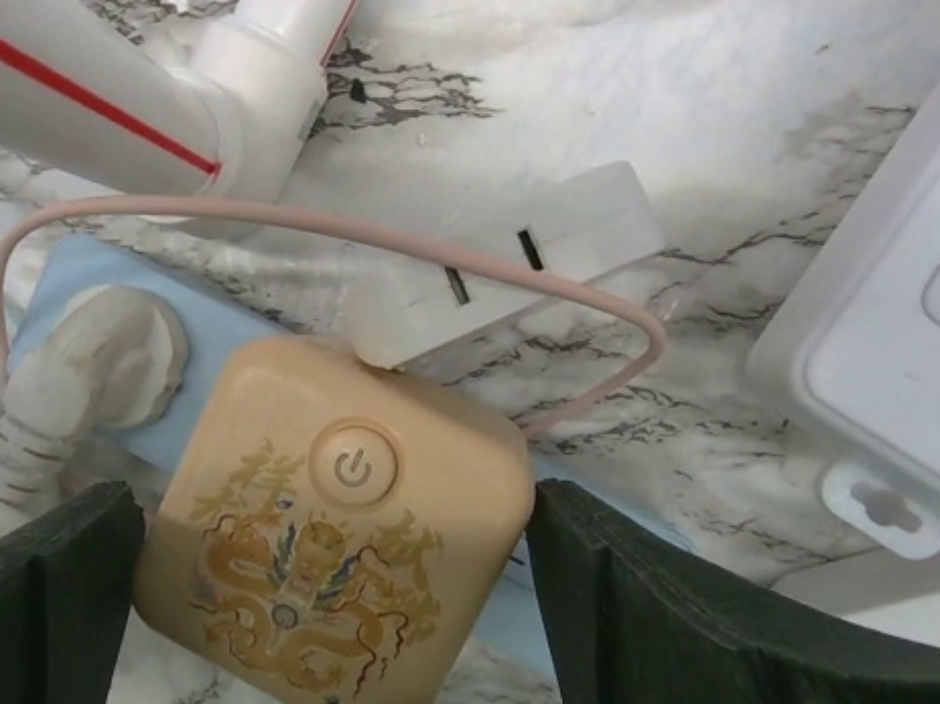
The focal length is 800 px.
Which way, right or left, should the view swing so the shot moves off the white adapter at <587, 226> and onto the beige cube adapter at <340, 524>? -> left
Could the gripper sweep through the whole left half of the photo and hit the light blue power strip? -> yes
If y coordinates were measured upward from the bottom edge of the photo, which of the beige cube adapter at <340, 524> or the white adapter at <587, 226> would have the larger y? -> the white adapter
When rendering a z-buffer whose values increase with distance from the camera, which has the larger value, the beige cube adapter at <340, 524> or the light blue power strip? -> the light blue power strip
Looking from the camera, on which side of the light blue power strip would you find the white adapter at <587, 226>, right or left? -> right
